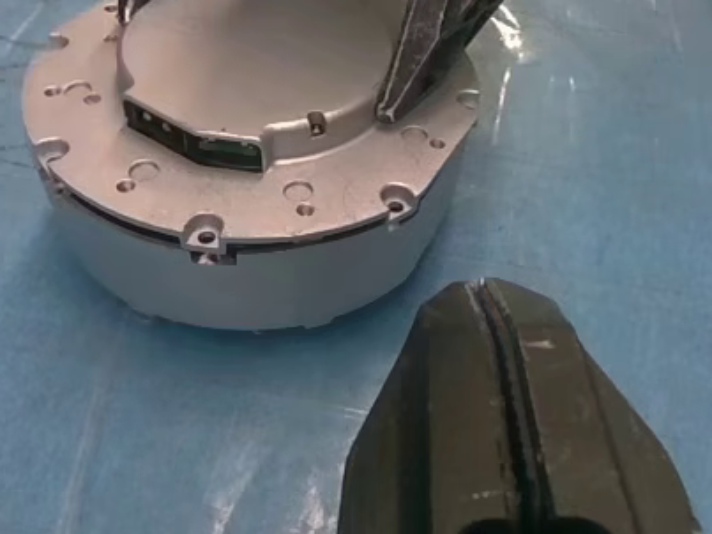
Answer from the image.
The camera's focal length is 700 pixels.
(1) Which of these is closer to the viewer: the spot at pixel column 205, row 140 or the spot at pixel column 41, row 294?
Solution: The spot at pixel column 205, row 140.
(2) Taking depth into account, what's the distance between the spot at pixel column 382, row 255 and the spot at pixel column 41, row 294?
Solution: 76 millimeters.
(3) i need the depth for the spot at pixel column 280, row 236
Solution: 120 millimeters.
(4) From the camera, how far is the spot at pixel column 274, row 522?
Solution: 127 millimeters.
